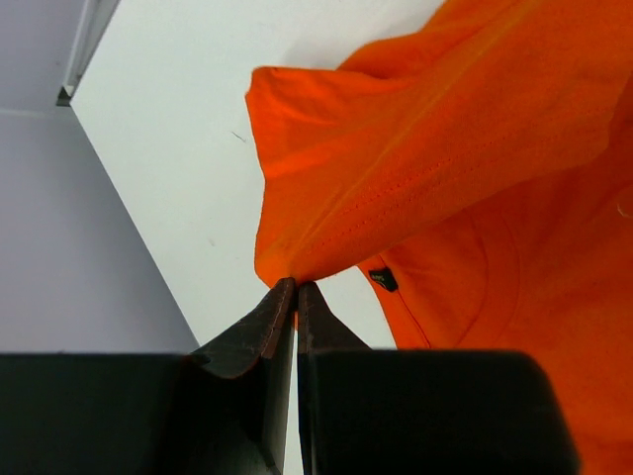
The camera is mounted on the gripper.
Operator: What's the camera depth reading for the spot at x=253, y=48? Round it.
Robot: I'd estimate 0.30 metres.
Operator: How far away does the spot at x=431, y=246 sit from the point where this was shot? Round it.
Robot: 0.25 metres, roughly.
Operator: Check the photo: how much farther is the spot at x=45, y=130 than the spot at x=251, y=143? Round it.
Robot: About 0.17 metres.
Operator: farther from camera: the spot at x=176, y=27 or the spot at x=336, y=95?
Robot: Probably the spot at x=176, y=27.
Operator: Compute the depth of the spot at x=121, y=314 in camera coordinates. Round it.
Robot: 0.44 metres, roughly.
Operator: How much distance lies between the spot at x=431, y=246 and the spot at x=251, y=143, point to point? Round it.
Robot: Best guess: 0.17 metres.
